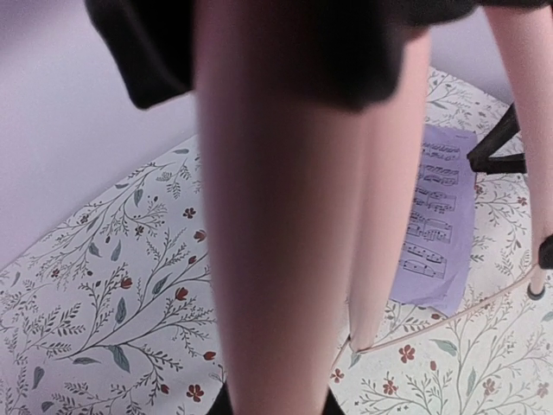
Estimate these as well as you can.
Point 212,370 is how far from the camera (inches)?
About 9.4 inches.
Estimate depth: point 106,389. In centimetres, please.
It's 22.7 centimetres away.
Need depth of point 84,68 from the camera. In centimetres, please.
I'd estimate 29.4 centimetres.
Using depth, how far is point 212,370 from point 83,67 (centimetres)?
Around 38.0 centimetres, point to point.
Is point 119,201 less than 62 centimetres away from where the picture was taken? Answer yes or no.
Yes
